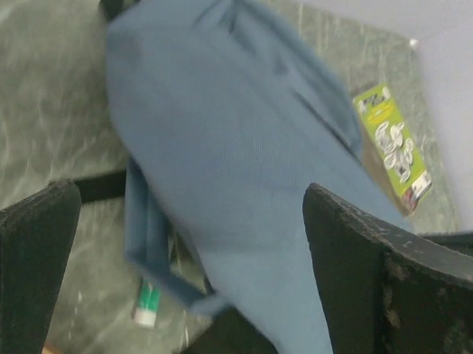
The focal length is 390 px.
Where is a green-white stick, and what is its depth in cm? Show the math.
Location: (145, 304)
Endpoints: (143, 326), (152, 284)
Size in pixels = sqrt((152 - 143)^2 + (326 - 284)^2) = 43 px
Real size: about 4.1 cm
Depth = focal length * real size / size in pixels = 390 * 4.1 / 43 = 37.2 cm
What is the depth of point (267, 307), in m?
0.217
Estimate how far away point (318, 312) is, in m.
0.224
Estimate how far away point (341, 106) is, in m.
0.474
